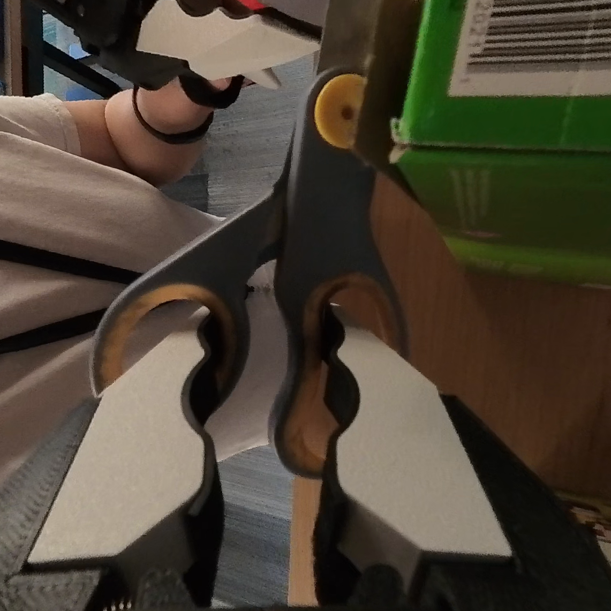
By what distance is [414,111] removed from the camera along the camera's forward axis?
2.80 inches

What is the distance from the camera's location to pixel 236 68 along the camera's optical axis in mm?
204

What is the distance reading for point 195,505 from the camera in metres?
0.066

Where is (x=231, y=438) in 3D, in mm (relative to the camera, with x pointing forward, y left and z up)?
(475, 88, -154)

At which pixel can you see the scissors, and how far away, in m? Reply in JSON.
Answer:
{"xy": [320, 228], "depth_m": 0.119}

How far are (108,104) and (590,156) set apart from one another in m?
0.501

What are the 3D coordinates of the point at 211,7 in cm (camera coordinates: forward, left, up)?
(23.7, 5.1, 15.4)

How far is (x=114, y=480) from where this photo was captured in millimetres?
70

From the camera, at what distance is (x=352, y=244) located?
0.123 metres

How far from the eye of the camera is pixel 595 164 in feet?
0.216

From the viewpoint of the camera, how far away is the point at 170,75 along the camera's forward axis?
21.8 centimetres

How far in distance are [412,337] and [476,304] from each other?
0.049 m

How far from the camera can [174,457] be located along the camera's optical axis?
2.96 inches

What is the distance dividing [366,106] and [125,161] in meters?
0.464

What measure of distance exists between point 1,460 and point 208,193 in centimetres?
161.9
